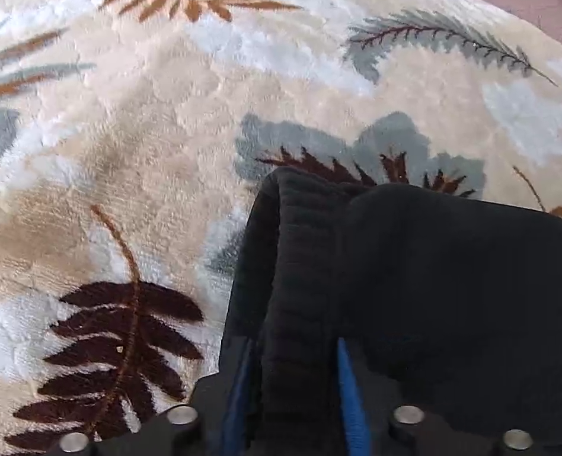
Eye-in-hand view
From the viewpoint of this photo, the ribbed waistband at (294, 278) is twelve centimetres away.
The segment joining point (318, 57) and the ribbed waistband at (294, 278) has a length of sixteen centimetres.
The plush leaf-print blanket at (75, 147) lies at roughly sixteen centimetres from the camera.
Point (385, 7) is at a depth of twenty-six centimetres.
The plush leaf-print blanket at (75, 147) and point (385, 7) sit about twenty-six centimetres from each other.
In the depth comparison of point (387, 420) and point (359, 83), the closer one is point (387, 420).
